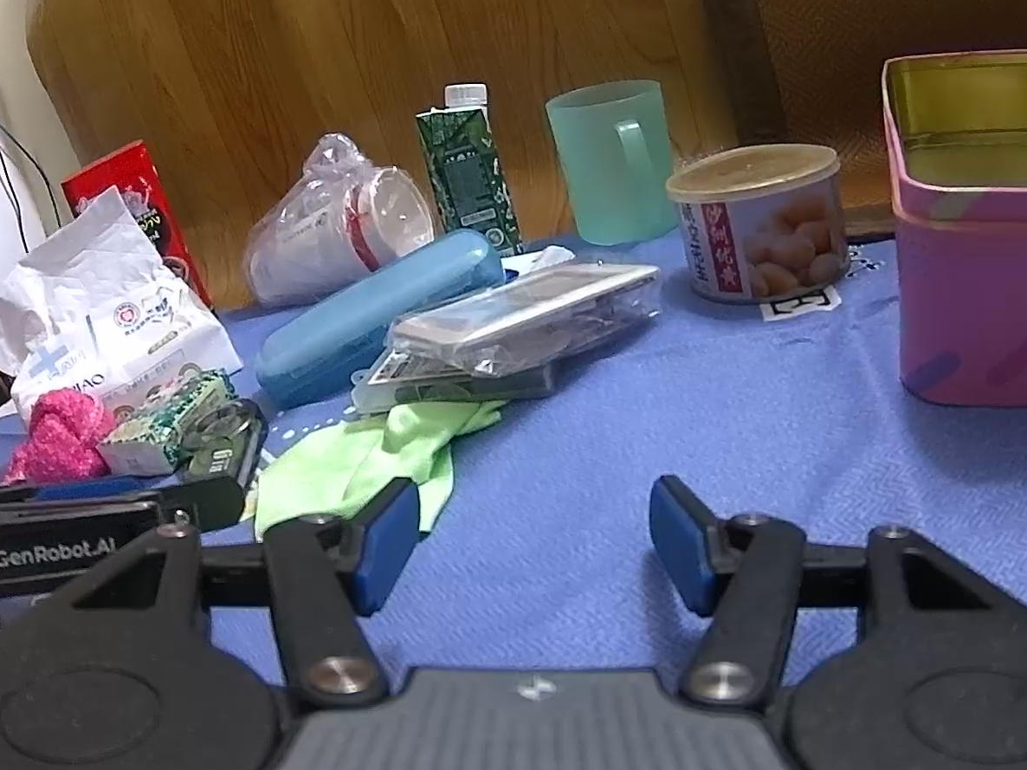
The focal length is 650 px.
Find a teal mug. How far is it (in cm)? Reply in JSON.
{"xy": [608, 130], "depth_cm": 38.8}
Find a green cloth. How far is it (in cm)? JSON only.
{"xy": [406, 447], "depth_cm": 23.7}
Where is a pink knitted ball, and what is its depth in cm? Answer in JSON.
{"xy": [69, 420], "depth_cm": 29.2}
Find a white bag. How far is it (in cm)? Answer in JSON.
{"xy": [93, 314], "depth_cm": 36.7}
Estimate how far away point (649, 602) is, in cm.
15.0
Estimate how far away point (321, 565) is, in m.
0.081
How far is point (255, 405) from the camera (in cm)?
30.7
